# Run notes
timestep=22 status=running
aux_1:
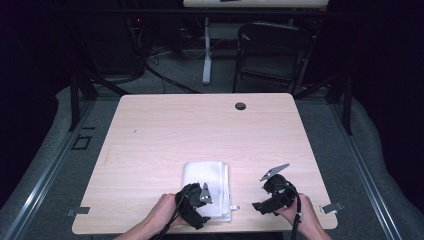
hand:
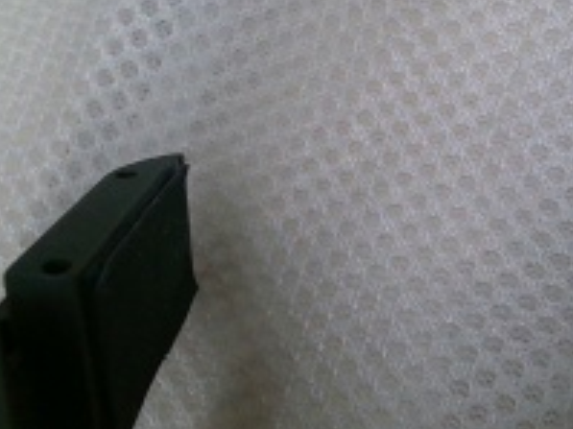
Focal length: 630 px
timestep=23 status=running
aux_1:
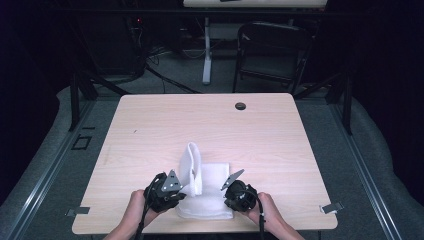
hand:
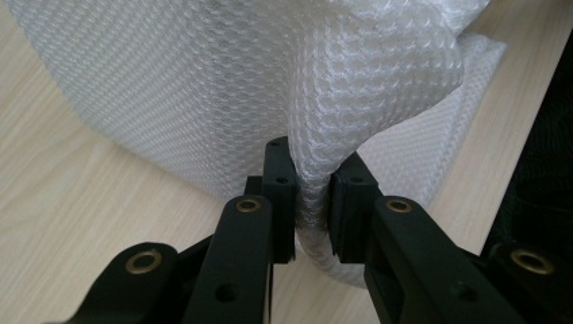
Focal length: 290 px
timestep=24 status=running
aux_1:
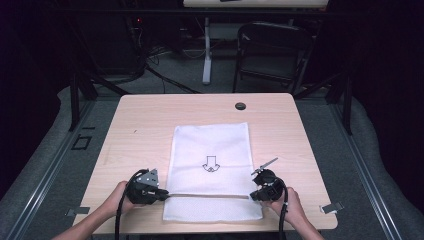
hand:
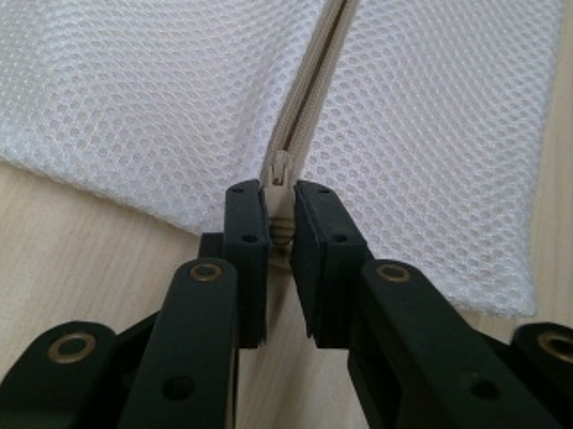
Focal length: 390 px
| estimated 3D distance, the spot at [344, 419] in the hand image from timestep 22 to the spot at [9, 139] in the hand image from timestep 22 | 3 inches. |
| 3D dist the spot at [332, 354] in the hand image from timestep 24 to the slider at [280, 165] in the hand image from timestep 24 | 2 inches. |
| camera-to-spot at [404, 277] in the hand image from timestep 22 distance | 4 inches. |
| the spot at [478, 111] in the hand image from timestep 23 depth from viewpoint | 7 inches. |
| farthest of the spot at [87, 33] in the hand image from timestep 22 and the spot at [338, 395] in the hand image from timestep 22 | The spot at [87, 33] in the hand image from timestep 22. |
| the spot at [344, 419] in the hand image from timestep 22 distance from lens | 4 inches. |
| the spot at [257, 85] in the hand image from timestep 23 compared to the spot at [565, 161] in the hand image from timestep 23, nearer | The spot at [257, 85] in the hand image from timestep 23. |
